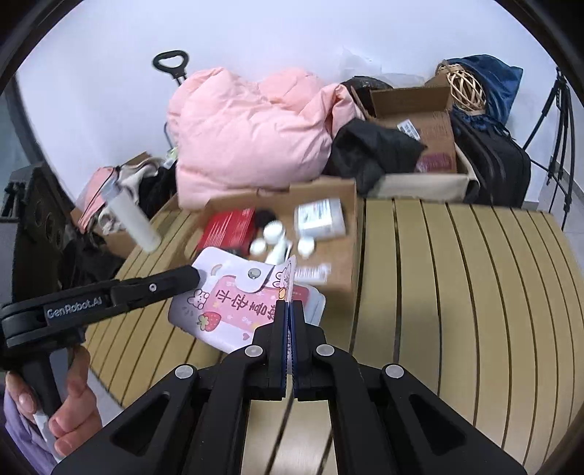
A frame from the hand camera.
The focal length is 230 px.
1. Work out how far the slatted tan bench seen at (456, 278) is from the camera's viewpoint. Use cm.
26.0 centimeters
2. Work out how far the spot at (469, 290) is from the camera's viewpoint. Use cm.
24.2 centimeters
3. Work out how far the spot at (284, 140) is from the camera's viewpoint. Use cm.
40.6 centimeters
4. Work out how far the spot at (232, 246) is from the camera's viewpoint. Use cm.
38.3 centimeters
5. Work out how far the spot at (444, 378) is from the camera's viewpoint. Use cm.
18.3 centimeters
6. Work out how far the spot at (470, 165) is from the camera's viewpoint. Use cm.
37.6 centimeters
